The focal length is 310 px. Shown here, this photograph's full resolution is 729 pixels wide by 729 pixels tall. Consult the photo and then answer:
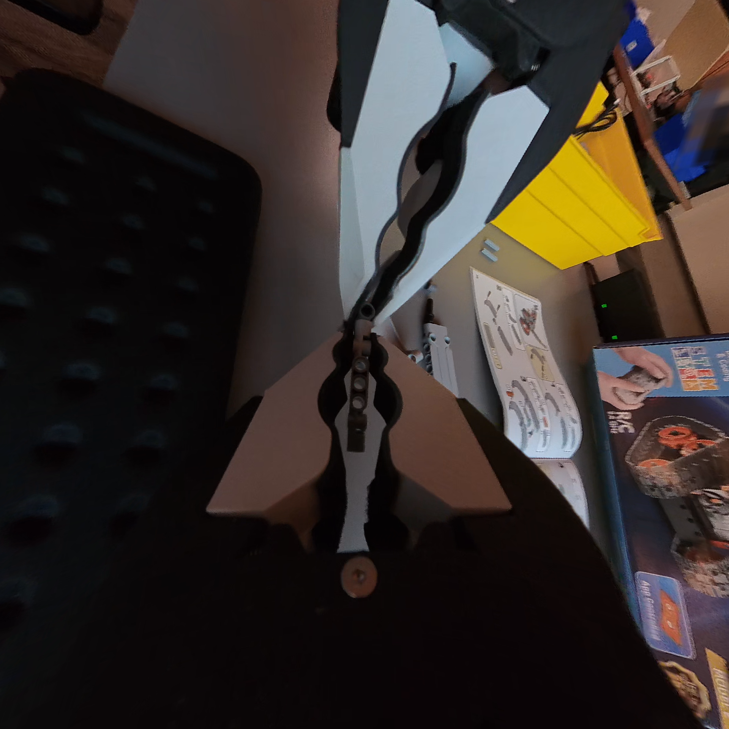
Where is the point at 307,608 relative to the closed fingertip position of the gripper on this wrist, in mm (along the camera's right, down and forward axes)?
(-7, 50, -107)

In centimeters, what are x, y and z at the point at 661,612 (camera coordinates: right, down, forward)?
(24.5, 20.4, 25.2)

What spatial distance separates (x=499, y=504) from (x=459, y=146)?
4.64 inches

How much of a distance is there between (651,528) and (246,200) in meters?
0.412

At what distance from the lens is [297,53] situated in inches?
9.50

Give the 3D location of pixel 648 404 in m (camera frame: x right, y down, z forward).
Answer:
(0.288, 0.040, 0.310)

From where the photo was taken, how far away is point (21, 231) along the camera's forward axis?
0.107 m

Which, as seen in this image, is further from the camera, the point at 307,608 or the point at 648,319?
the point at 648,319

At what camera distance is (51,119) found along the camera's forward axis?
12.1 centimetres

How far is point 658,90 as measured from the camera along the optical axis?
5.553 ft

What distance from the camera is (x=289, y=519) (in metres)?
0.066

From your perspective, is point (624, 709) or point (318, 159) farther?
point (318, 159)

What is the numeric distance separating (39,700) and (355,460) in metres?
0.133

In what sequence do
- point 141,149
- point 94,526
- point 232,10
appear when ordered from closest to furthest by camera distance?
point 94,526
point 141,149
point 232,10

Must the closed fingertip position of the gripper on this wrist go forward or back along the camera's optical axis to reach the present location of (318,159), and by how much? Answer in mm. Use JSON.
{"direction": "forward", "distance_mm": 72}

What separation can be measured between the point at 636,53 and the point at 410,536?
3036 mm

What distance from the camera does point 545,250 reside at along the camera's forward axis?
39.0cm

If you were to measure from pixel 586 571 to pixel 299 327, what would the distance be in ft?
0.526

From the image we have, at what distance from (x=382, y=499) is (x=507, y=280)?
0.277 m

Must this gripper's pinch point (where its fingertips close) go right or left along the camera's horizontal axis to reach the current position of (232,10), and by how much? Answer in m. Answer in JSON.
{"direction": "left", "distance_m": 0.091}

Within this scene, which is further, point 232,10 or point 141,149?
point 232,10

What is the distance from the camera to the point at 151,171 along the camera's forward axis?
0.449 feet

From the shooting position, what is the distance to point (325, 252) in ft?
0.678

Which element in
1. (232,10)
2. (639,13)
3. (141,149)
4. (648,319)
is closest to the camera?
(141,149)

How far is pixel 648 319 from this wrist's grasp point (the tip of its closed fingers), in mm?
489

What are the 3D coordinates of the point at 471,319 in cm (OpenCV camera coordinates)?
(9.9, -4.1, 28.2)

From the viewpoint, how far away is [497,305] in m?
0.310
